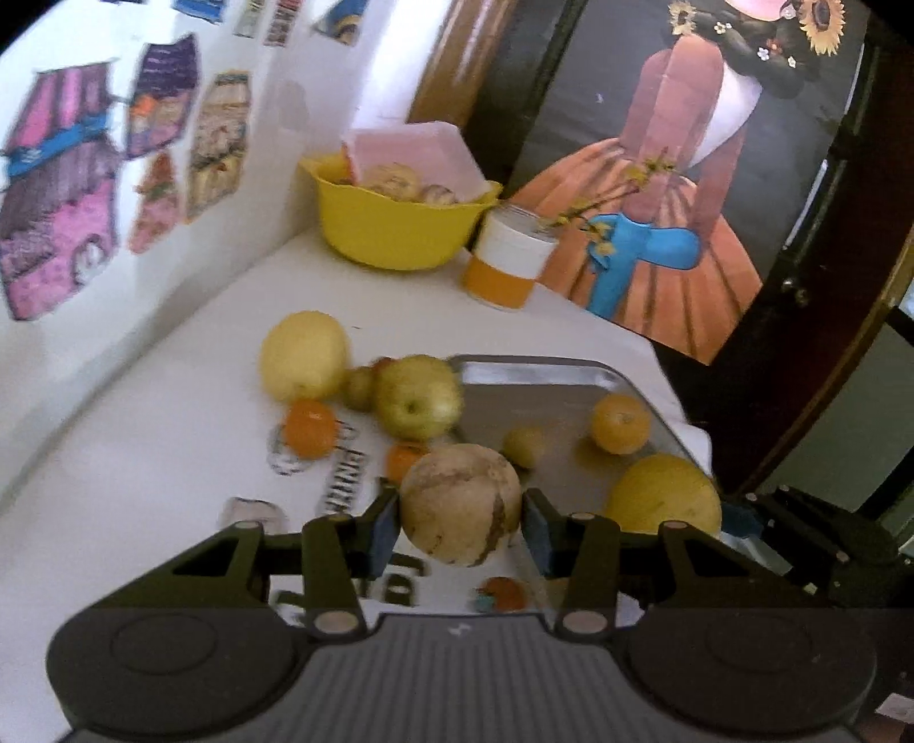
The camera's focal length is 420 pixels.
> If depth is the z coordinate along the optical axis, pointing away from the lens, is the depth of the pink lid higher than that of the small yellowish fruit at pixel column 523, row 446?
yes
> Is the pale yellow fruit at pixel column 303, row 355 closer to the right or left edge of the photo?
left
